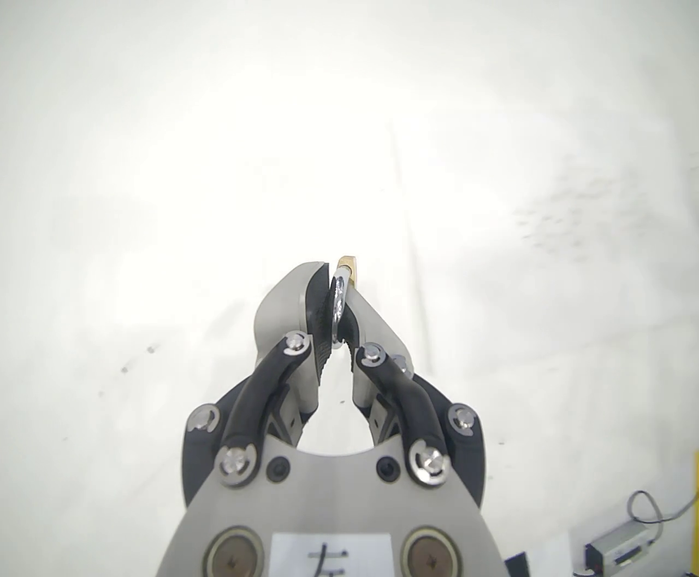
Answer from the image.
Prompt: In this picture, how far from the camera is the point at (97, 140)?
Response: around 18 cm

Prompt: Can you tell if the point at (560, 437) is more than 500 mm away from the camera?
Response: no

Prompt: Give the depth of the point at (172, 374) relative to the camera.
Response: around 19 cm

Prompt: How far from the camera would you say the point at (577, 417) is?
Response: around 21 cm

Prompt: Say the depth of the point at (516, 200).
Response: around 21 cm

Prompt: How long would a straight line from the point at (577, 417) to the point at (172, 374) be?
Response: around 33 cm

